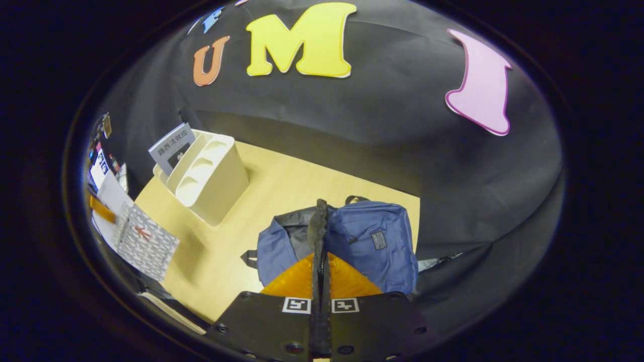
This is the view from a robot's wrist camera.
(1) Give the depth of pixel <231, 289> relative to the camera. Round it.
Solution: 34 cm
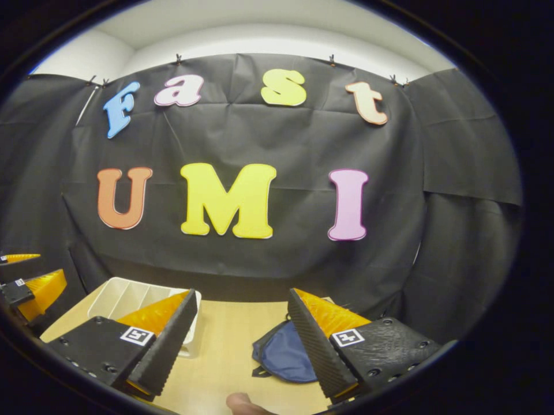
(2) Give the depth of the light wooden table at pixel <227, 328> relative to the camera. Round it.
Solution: 54 cm
